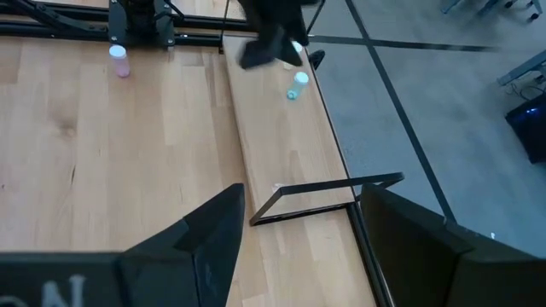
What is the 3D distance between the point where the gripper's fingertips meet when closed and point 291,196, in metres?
0.389

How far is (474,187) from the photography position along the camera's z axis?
6.144 ft

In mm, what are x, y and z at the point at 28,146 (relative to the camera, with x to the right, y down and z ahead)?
(-398, -7, 442)

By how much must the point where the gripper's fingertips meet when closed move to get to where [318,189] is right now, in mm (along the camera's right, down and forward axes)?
(49, 33, 252)

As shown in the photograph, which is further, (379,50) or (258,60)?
(379,50)

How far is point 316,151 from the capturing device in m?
0.551

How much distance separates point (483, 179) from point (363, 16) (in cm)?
159.1

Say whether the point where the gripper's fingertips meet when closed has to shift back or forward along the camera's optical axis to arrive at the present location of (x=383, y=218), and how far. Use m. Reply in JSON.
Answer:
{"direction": "back", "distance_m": 0.024}

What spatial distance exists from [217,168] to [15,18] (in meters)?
0.479

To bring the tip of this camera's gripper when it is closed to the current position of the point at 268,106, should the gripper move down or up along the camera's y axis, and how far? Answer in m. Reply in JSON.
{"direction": "up", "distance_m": 0.109}

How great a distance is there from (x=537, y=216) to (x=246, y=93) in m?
2.436

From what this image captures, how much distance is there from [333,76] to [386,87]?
43.9 cm

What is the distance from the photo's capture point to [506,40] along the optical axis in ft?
9.695

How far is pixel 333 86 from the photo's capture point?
1872 millimetres

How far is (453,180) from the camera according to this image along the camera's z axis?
1.837m

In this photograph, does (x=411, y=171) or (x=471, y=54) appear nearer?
(x=411, y=171)

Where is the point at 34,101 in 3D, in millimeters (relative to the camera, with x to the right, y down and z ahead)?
(-416, -85, 474)

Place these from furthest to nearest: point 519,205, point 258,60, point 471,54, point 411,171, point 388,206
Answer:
1. point 471,54
2. point 519,205
3. point 411,171
4. point 258,60
5. point 388,206

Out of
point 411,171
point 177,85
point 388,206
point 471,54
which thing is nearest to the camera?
point 388,206

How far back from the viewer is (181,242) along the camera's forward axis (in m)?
0.063

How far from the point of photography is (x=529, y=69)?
2.464 metres

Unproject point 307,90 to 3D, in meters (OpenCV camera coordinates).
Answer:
(0.076, -0.133, 0.613)

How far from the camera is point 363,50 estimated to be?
7.032 feet

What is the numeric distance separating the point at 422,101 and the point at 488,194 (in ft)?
2.613

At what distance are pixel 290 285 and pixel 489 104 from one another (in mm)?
2707

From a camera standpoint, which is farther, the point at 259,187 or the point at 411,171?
the point at 411,171

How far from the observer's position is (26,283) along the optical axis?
3.6 cm
